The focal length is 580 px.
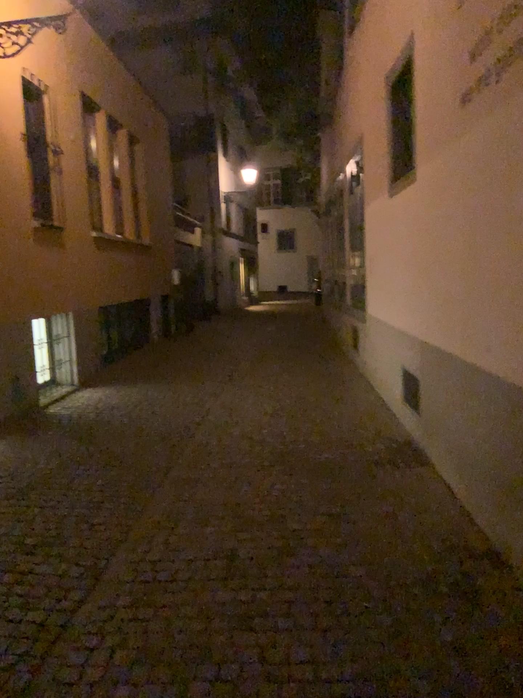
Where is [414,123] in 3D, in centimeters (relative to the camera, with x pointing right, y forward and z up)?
(118, 443, 168)

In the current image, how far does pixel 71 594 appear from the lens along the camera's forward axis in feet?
9.30

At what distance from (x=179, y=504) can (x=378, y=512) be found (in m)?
1.31

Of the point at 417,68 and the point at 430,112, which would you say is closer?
the point at 430,112

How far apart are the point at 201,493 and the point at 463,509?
1.74m

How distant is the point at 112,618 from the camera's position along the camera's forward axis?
8.59ft

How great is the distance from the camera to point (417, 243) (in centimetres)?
462

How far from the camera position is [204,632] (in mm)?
2484

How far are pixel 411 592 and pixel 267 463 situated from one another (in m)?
2.06

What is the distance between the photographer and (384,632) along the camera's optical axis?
2.38 meters

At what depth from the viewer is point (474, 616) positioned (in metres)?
2.44

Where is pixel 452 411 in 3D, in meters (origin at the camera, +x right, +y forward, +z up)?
(1.30, 3.90, -0.48)

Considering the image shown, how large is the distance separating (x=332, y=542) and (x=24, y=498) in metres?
2.19

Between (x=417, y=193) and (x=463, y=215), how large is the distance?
110cm

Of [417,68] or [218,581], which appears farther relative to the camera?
[417,68]

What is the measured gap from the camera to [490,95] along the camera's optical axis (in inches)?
114

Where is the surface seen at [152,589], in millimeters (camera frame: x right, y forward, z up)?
(-533, 2852, -1223)

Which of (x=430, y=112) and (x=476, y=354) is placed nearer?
(x=476, y=354)

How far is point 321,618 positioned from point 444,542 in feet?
3.07

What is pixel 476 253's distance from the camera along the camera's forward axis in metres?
3.20

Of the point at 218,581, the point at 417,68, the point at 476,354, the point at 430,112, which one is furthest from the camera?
the point at 417,68

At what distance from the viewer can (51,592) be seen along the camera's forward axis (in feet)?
9.40

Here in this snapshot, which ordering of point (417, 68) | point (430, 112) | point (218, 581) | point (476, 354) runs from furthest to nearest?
point (417, 68), point (430, 112), point (476, 354), point (218, 581)
